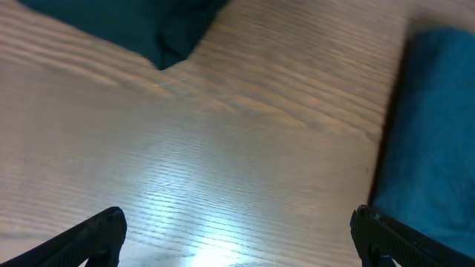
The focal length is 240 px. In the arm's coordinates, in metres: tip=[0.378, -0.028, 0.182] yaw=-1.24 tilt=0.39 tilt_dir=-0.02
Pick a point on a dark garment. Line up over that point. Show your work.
Dark garment: at (157, 27)
Spot straight below the gripper: (215, 148)
Error right in the image ≈ -0.055 m
Error up in the image ≈ 0.119 m
Image right, in the arm's axes = (cos(yaw), sin(yaw)) = (cos(-1.24), sin(-1.24)) = (0.325, -0.946)
Image up, in the arm's axes = (-sin(yaw), cos(yaw)) = (0.946, 0.325)
Move = error right × image right + error up × image up = -0.055 × (0.325, -0.946) + 0.119 × (0.946, 0.325) = (0.095, 0.091) m
Target = tip + move = (0.378, -0.028) + (0.095, 0.091) = (0.473, 0.063) m
Distance to move = √(0.095² + 0.091²) = 0.132 m
Lined up before moving (within 0.02 m)? 0.132 ≥ 0.02, so no
